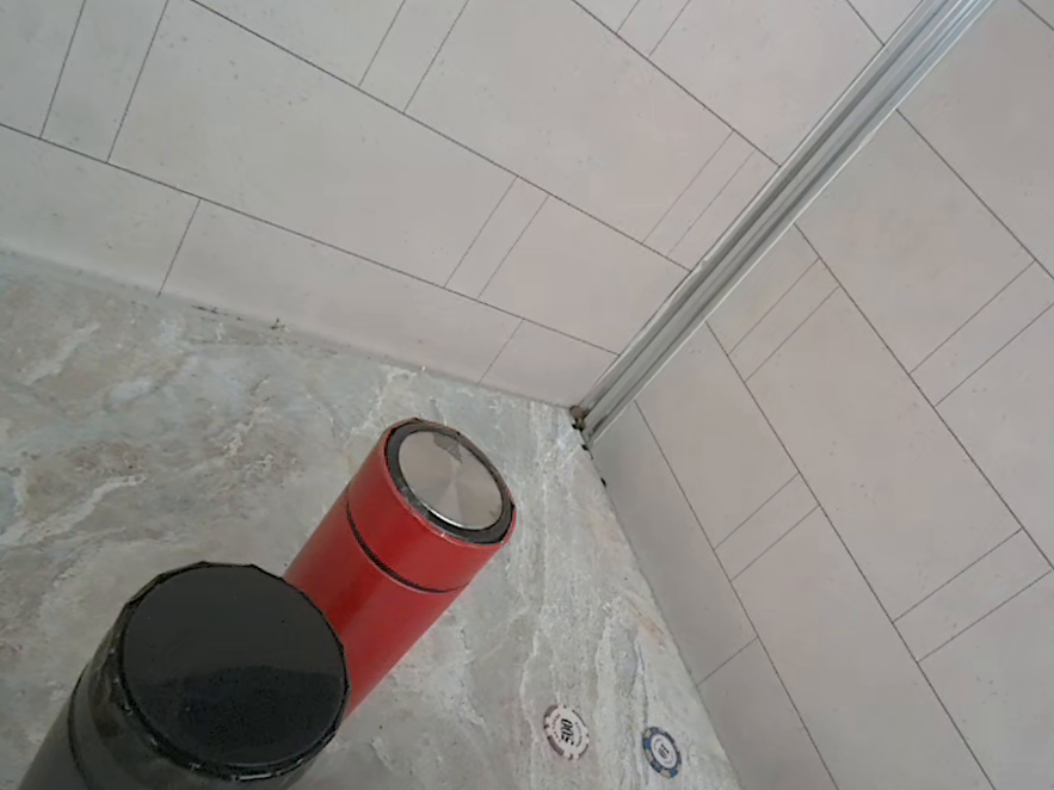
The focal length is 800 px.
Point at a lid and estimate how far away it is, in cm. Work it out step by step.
Position in the image: (232, 664)
Opposite edges: (161, 578), (306, 758)
Size in the image = √((306 − 161)² + (758 − 578)²) = 231 px
Actual size ≈ 6.0 cm
Depth = focal length × actual size / size in the image = 800 × 6.0 / 231 = 20.8 cm
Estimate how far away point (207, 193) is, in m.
0.574
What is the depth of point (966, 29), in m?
0.697
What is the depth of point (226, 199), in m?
0.581
